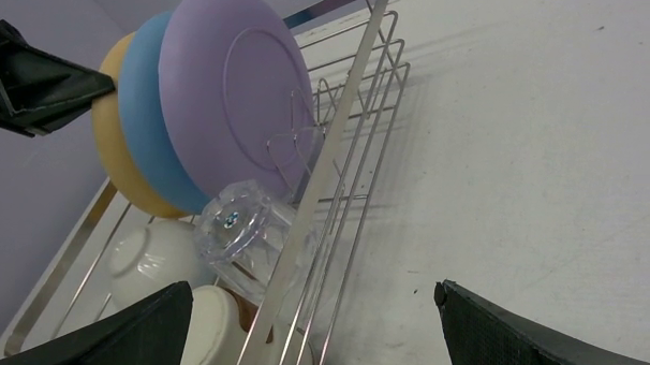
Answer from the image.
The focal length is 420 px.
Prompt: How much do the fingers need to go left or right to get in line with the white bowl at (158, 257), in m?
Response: 0.142 to the left

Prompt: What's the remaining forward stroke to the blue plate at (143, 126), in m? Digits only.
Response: 0.195

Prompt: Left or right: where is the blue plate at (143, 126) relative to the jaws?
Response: left

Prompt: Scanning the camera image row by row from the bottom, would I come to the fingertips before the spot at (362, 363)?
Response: No.

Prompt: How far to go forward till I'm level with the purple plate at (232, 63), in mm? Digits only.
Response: 228

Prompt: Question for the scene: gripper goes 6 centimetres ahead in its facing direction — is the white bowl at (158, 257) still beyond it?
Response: Yes.

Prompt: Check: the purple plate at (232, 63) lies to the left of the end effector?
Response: Yes.

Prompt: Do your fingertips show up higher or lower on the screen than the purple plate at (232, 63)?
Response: Lower.

